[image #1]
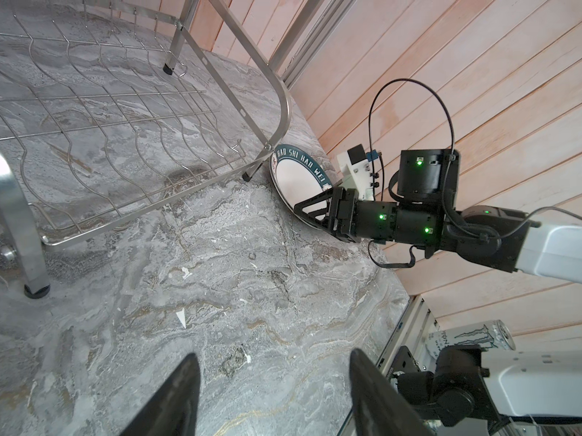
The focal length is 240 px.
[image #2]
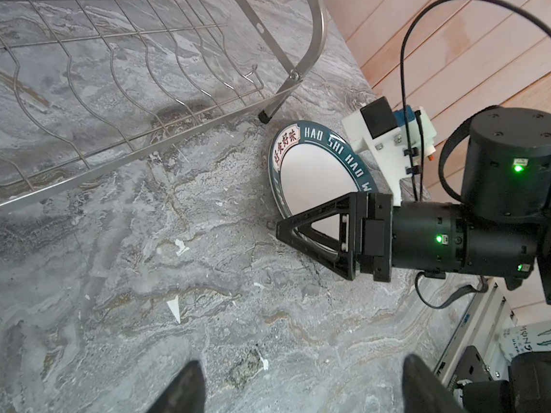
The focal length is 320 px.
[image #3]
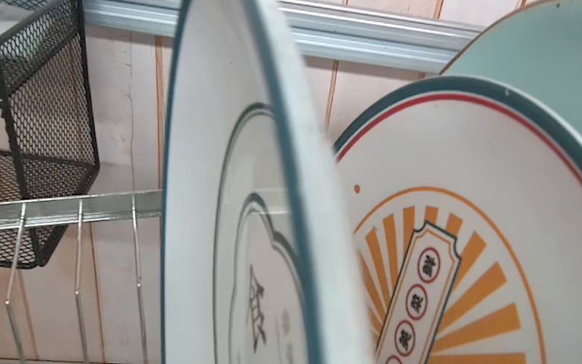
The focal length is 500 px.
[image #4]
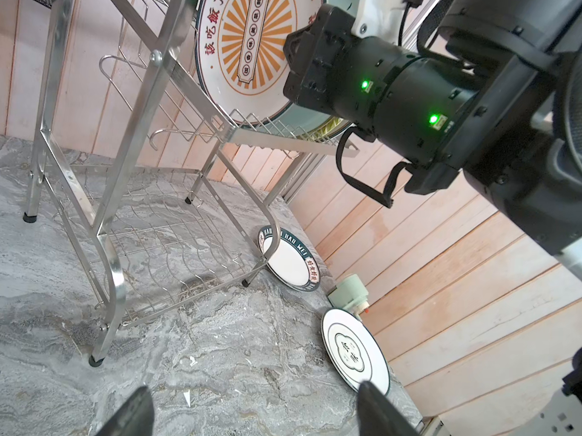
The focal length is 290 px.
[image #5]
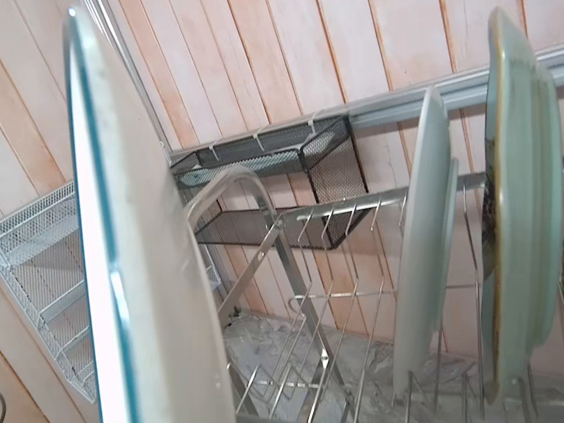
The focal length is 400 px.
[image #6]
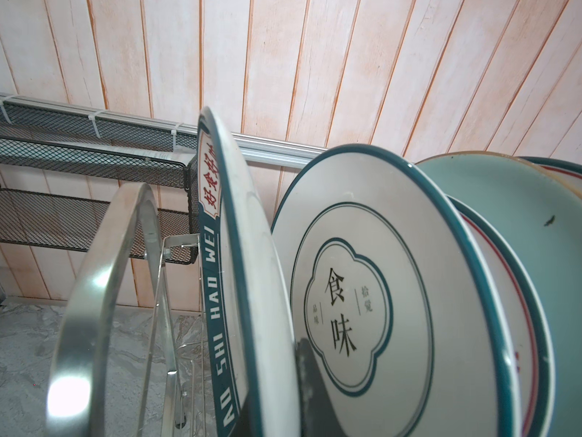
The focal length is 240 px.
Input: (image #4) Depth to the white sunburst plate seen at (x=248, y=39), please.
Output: ~0.357 meters
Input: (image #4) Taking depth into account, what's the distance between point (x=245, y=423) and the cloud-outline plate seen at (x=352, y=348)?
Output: ~0.349 meters
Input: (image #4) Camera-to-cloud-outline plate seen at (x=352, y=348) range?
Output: ~0.679 meters
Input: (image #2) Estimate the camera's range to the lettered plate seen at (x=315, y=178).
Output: ~0.443 meters
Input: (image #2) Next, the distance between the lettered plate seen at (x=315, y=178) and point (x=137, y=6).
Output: ~0.288 meters
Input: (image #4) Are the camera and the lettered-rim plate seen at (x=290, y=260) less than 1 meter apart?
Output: yes
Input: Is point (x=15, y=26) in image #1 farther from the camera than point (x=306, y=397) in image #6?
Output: yes
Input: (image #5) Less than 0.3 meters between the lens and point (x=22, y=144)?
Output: no
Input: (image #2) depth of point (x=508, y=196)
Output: ~0.204 meters
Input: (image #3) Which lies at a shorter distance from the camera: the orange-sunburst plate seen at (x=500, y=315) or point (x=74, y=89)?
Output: the orange-sunburst plate seen at (x=500, y=315)
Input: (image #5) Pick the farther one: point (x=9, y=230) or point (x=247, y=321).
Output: point (x=247, y=321)
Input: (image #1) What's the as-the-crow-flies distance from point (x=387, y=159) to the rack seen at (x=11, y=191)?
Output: ~0.726 meters
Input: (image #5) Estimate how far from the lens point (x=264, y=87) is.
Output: ~0.656 meters
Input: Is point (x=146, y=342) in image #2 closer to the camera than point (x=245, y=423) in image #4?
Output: yes
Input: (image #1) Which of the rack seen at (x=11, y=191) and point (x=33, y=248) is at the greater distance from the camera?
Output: point (x=33, y=248)
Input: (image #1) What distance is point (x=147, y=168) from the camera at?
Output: ~0.318 meters
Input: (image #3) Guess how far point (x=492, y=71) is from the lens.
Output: ~0.179 meters
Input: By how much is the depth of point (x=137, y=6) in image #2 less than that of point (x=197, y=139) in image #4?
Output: 0.333 meters
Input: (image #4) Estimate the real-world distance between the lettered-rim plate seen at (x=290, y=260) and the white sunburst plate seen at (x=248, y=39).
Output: ~0.510 meters
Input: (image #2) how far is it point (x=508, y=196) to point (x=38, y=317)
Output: ~0.318 meters
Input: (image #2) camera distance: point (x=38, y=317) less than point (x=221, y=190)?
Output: yes
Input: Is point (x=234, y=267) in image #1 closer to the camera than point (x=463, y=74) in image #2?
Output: yes
